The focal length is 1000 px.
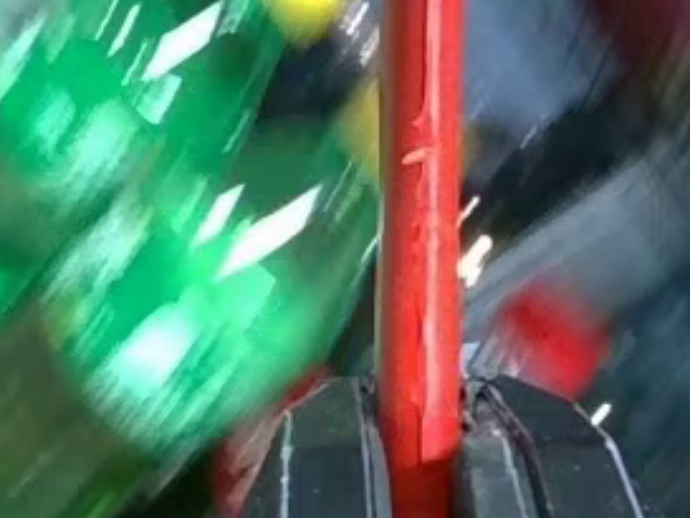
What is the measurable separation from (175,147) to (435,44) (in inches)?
7.21

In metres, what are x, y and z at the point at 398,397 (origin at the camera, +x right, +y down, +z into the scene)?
(0.004, 0.012, 0.085)

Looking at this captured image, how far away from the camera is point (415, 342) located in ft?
0.277

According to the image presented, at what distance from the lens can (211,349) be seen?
0.238 meters

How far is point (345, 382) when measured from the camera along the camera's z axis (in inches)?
3.57

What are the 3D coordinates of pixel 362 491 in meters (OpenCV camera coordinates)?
(0.001, 0.018, 0.075)

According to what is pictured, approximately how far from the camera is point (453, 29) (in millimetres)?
89

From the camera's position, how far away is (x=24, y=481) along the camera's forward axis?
9.78 inches

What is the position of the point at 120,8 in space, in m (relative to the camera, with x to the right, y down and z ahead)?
(-0.061, -0.067, 0.271)

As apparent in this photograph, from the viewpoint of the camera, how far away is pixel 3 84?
0.264 meters

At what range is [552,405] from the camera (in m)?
0.086

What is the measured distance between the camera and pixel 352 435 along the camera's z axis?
0.082 meters

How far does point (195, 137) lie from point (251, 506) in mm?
200

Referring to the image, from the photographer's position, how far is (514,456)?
0.264ft
